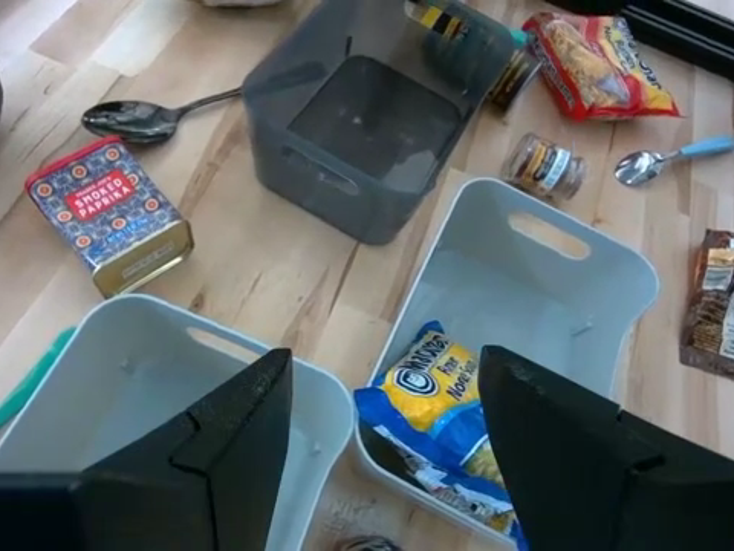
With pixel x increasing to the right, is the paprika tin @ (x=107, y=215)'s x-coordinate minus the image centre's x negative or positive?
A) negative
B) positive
A
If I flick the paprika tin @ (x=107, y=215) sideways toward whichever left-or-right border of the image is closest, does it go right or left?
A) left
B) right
A
